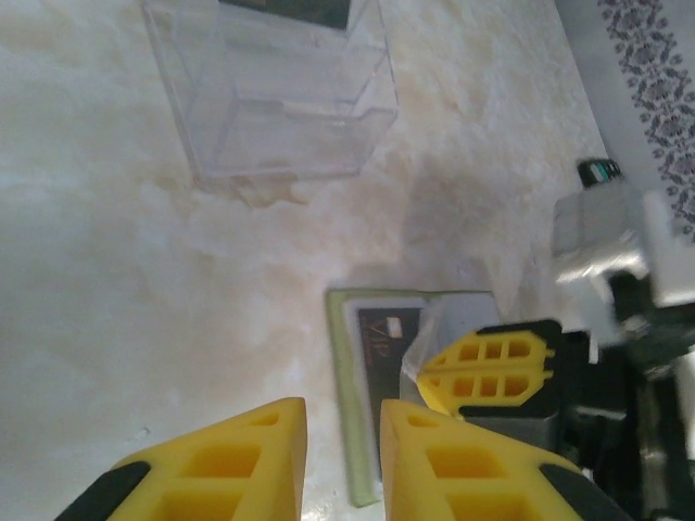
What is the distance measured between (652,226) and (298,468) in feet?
0.376

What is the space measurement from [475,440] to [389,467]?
17 mm

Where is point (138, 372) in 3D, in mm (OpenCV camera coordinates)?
(-76, 41, 160)

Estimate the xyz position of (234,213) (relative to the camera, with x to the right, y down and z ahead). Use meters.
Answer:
(-0.051, -0.024, 0.204)

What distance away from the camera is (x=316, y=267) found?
0.742ft

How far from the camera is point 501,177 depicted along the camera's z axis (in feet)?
1.265

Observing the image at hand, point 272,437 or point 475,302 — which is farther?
point 475,302

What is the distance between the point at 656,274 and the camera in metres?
0.110

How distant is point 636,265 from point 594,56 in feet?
2.434

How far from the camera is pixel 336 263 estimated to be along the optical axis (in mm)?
235

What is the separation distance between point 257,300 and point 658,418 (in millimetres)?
160

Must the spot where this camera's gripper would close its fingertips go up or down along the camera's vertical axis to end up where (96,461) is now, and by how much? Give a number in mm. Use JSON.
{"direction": "down", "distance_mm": 33}

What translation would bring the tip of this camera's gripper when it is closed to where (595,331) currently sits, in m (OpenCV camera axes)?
(0.075, -0.014, 0.033)

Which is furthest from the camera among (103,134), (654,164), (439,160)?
(654,164)

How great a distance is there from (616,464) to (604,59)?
0.733 m

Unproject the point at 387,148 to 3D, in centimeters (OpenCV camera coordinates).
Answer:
(3.2, -7.9, 29.1)

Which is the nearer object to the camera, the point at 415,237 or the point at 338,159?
the point at 338,159

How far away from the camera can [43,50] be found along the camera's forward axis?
0.552ft

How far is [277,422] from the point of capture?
0.078 metres

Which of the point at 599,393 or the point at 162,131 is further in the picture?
the point at 162,131

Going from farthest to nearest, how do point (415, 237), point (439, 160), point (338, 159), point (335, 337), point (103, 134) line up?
1. point (439, 160)
2. point (415, 237)
3. point (338, 159)
4. point (335, 337)
5. point (103, 134)

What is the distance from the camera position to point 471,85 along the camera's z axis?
39.8cm

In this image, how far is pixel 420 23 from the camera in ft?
1.207

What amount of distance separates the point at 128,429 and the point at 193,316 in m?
0.048

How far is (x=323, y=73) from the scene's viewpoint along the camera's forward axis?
0.269m

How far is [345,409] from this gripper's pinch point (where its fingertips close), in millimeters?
126

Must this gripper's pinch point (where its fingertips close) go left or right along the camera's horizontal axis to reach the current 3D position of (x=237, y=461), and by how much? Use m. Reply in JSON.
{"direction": "left", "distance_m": 0.018}
